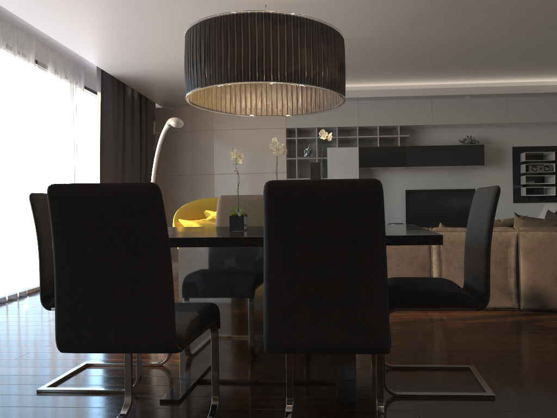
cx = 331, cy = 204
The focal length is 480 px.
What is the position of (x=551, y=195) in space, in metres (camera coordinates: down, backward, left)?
(-0.14, -7.64, -3.51)

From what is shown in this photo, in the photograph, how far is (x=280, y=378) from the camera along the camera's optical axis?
2391 millimetres

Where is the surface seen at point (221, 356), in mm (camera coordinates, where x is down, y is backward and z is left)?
(764, -2406, 551)

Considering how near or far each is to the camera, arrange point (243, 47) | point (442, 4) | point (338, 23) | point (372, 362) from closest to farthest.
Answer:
point (243, 47), point (372, 362), point (442, 4), point (338, 23)

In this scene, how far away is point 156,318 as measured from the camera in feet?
5.09

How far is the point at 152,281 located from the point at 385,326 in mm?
765

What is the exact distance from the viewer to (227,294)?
2406mm

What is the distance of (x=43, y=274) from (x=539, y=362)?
2.62 metres

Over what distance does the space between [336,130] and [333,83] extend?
562 centimetres

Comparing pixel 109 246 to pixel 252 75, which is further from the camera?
pixel 252 75

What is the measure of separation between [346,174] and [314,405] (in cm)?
550

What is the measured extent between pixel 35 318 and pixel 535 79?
6829mm

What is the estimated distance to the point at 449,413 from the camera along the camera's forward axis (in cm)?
201

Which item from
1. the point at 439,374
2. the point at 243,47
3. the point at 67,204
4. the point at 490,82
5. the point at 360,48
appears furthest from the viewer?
the point at 490,82

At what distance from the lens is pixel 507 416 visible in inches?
78.1

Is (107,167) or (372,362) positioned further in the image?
(107,167)

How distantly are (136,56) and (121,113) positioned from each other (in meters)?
1.55

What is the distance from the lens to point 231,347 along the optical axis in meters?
2.40

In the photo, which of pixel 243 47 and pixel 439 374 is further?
pixel 439 374

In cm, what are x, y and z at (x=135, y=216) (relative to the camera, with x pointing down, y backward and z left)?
(4, -152, 62)

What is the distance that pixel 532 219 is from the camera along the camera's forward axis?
4.09 m

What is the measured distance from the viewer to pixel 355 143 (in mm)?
7795

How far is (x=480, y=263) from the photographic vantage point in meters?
2.22
